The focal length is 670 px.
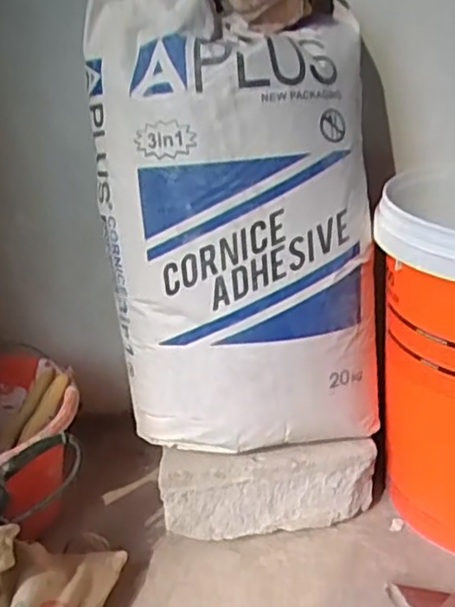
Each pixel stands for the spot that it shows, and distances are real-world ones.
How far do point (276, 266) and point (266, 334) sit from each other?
2.74 inches

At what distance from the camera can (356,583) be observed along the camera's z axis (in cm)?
71.7

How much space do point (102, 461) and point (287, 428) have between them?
33.9 centimetres

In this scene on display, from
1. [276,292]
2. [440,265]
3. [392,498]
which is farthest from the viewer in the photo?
[392,498]

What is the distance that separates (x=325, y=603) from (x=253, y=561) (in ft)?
0.303

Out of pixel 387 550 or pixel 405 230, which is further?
pixel 387 550

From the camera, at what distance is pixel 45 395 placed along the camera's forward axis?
2.677ft

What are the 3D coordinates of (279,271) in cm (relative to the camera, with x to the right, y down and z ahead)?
(5.1, -3.0, 65.4)

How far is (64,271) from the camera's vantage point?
35.24 inches

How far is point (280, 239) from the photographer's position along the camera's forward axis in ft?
2.122

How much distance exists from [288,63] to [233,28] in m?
0.109

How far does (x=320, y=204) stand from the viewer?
2.106 feet

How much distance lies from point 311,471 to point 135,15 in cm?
50.1

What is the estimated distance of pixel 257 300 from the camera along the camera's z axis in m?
0.662

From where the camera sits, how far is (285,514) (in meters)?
0.759

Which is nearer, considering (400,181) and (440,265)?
(440,265)

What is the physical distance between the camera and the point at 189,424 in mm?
715

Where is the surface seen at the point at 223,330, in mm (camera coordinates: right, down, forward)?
(-4, 27, 669)

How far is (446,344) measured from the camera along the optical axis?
634 millimetres

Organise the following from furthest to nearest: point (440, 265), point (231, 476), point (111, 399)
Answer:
point (111, 399)
point (231, 476)
point (440, 265)

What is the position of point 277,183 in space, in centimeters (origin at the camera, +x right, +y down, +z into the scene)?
(4.8, -11.5, 65.1)

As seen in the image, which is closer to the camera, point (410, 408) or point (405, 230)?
point (405, 230)

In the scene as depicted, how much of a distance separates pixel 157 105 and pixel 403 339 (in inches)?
13.12
